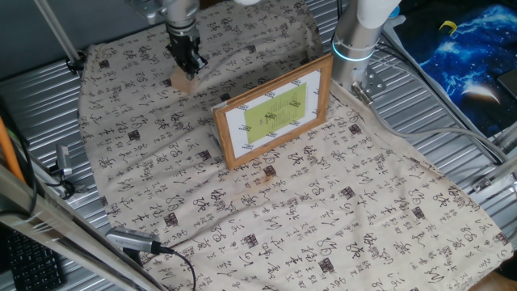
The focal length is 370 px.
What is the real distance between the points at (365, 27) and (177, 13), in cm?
48.6
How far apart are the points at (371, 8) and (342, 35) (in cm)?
13.8
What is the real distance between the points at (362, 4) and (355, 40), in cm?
12.9
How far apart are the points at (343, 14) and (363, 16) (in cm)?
8.4
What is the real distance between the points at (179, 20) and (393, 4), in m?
0.518
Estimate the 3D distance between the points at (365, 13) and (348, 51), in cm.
14.9
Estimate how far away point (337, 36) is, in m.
1.061
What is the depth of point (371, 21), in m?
0.952
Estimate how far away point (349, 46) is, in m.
1.043
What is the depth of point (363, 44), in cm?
102.9
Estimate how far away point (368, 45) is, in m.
1.038
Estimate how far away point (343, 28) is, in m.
1.017
